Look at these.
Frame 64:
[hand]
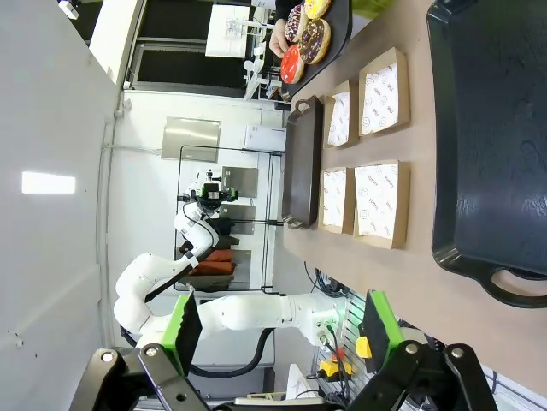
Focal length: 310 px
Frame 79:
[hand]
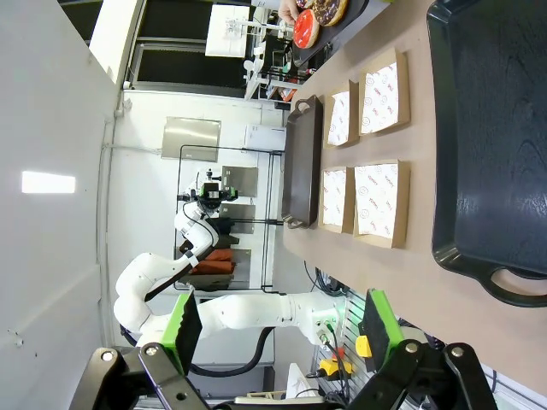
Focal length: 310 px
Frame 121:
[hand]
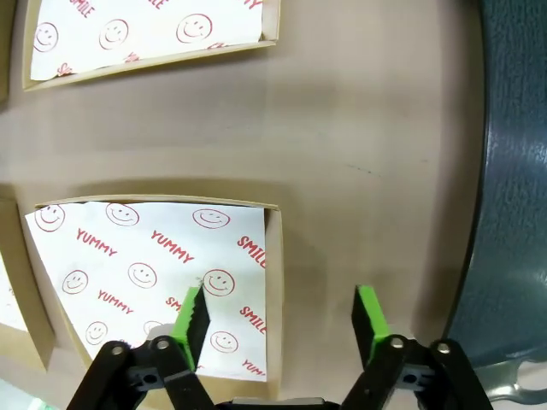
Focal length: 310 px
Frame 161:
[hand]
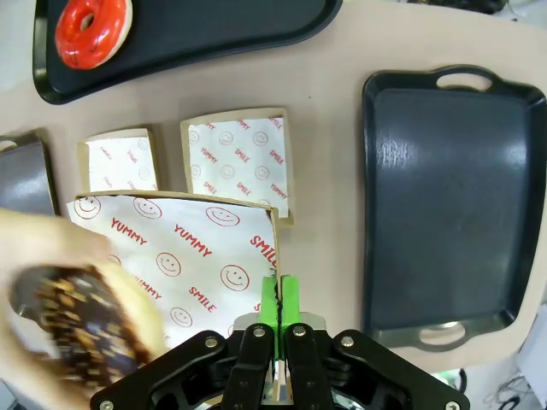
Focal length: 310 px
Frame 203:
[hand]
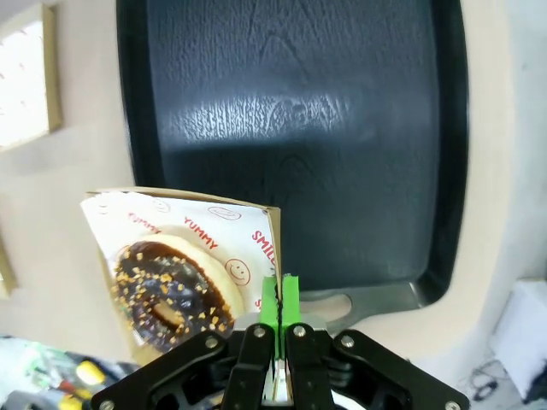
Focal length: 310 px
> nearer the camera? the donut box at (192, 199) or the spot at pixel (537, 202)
The donut box at (192, 199)
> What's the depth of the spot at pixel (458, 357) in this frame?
1.49 meters
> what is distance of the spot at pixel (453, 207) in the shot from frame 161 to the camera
0.37 meters
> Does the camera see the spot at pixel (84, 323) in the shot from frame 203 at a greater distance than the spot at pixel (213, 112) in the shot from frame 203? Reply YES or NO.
YES
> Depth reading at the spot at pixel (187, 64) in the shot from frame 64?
4.26 meters
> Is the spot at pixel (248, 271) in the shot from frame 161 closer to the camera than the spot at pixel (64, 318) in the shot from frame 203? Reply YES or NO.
YES
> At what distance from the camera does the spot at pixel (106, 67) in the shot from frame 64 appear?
3.50 meters
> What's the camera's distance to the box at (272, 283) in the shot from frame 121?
0.17 meters
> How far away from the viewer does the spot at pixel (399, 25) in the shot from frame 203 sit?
0.22 meters
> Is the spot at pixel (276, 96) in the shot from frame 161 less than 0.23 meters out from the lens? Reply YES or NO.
NO
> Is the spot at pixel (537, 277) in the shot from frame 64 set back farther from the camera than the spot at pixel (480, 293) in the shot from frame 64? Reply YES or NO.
NO
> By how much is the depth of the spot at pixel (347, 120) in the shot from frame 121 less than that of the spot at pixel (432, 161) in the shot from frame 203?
0.12 meters
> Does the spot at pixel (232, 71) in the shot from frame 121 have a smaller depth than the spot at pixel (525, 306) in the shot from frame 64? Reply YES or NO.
YES
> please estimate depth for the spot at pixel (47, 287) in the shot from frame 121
0.18 meters
